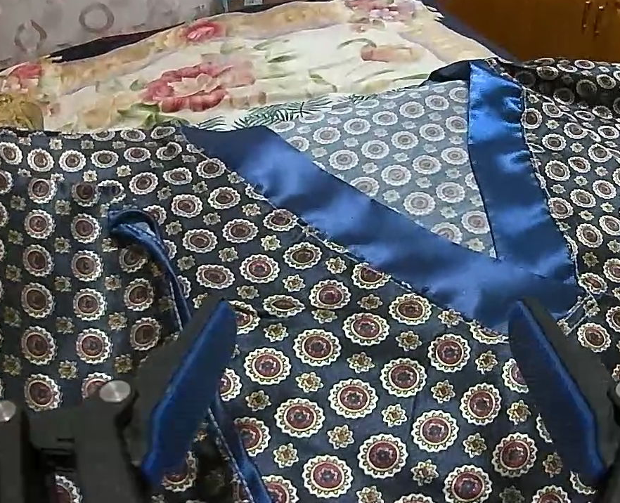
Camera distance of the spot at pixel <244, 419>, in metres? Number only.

0.137

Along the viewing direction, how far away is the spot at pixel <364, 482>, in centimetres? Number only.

12.0

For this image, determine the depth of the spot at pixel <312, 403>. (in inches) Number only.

5.5

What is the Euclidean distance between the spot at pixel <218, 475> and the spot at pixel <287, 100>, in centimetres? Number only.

76.9

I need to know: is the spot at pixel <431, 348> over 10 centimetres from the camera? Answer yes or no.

Yes

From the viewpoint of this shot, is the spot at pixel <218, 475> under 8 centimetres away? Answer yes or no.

No

